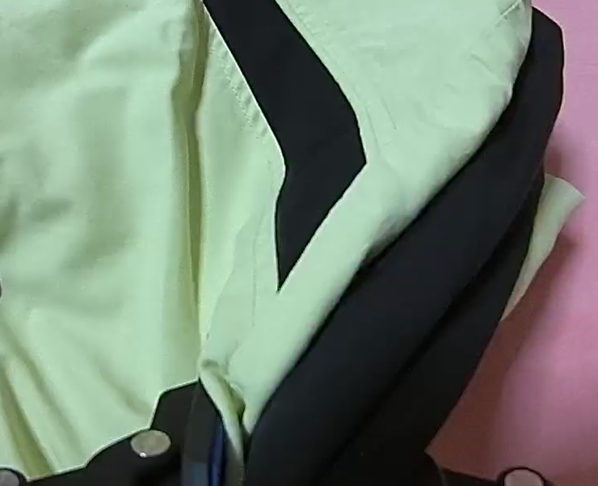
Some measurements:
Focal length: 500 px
Query: Give me the range from the camera to point (44,234). (Unit: centimetres) Roughly is fine.
Result: 17 cm
Query: What distance separates point (138,317) from the camera (centimetres)? Roughly is fine.
Result: 15 cm
Query: Which lies at a shorter distance from the camera: point (157,55) or point (405,2)?
Result: Point (405,2)
Query: camera to point (328,98) distance pls
(Unit: centimetres) Roughly is fine.
Result: 15 cm
Query: How far away from the viewer does point (128,230) sit (centimetres)? Roughly is fine.
Result: 16 cm
Query: Guess how far point (374,14) is from the lens. (Unit: centimetres) Roughly is fine.
Result: 16 cm
